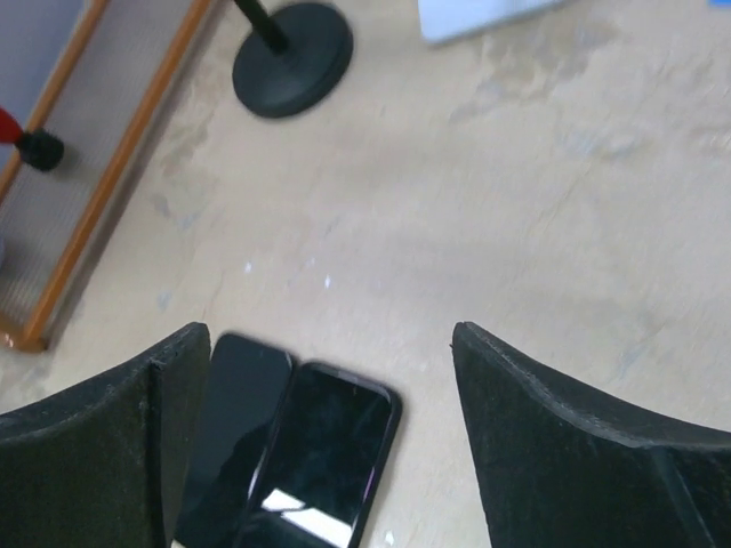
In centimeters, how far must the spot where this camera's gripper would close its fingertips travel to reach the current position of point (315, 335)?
19.4

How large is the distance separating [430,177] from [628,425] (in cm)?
28.3

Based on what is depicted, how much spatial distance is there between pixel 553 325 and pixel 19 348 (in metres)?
0.430

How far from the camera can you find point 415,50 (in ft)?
1.249

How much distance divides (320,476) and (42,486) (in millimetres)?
255

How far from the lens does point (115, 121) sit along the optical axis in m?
0.488

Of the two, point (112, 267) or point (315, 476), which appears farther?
point (112, 267)

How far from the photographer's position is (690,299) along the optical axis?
0.264m

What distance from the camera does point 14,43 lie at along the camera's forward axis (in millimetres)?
546

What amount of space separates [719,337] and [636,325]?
36 mm

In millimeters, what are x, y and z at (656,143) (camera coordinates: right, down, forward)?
(167, -75, 294)

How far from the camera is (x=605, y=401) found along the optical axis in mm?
90

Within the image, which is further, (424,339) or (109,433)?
(424,339)

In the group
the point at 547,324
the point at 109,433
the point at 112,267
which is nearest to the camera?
the point at 109,433

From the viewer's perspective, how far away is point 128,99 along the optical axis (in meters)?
0.493

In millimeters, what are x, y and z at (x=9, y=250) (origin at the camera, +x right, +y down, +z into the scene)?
(-365, -24, 485)

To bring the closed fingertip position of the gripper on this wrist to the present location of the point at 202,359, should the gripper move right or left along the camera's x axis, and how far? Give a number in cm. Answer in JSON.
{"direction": "left", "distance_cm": 3.6}

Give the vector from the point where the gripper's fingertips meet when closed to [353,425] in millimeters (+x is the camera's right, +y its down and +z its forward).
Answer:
(3, 74, 152)

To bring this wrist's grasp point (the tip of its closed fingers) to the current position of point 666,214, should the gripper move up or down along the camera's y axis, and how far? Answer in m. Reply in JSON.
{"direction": "up", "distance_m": 0.050}

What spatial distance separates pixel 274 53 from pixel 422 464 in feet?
1.094

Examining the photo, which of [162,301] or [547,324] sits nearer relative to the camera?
[547,324]

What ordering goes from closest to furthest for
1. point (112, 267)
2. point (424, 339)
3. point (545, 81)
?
point (424, 339) < point (545, 81) < point (112, 267)

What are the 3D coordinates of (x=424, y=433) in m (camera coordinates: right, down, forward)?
(0.034, 0.094, 0.293)

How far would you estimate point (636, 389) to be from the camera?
0.856 ft

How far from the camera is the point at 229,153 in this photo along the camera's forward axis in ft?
1.395

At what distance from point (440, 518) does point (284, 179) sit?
0.263m

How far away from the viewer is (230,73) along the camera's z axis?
1.493ft
